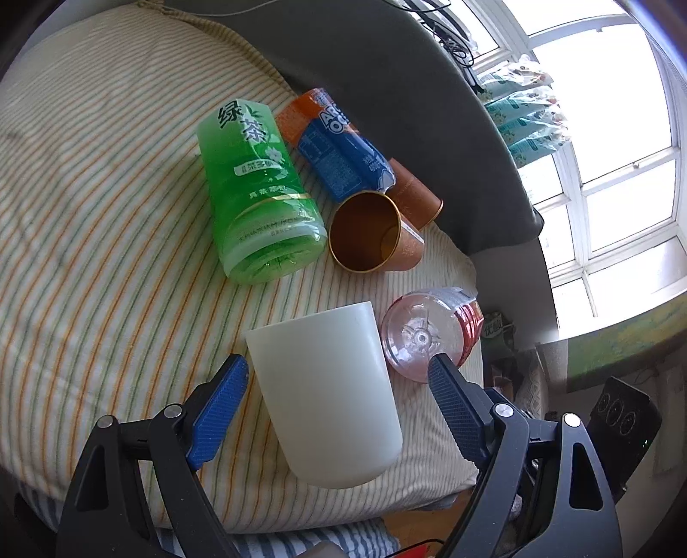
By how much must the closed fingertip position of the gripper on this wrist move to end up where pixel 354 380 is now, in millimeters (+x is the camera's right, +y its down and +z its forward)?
(7, 8, -17)

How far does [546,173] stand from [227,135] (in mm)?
1558

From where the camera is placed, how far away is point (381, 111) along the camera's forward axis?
0.333 m

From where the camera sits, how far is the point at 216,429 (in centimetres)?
7.6

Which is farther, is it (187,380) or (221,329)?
(221,329)

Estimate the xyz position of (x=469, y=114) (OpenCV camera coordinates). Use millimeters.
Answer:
(201, -263, 306)

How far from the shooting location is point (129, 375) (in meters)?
0.097

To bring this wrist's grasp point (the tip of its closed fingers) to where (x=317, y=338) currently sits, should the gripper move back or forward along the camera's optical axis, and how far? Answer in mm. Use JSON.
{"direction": "back", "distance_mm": 20}

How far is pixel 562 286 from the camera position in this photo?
1487mm

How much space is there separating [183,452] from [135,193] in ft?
0.497

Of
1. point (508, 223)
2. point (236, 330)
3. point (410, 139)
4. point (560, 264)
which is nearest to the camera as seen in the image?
point (236, 330)

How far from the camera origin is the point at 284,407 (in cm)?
11.2

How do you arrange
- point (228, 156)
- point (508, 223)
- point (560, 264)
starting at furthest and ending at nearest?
1. point (560, 264)
2. point (508, 223)
3. point (228, 156)

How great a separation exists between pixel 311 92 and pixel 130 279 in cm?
20.9

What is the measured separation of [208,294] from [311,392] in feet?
0.285

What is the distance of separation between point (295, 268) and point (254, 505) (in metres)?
0.158

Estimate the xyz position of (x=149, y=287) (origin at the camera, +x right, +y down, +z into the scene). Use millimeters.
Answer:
(-105, 1, 120)

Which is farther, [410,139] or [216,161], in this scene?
[410,139]

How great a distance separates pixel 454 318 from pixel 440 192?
330 mm

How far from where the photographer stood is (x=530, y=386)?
87.3cm

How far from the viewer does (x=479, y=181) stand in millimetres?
401

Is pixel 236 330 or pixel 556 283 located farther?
pixel 556 283

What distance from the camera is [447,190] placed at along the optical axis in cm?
43.3

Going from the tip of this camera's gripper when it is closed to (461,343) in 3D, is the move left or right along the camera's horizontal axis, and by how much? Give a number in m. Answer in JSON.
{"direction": "right", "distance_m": 0.097}

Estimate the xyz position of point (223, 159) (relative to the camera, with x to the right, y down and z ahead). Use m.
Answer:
(-0.067, -0.073, 0.131)

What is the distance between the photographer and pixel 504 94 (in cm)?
36.7

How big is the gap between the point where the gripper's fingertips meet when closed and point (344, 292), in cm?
10.5
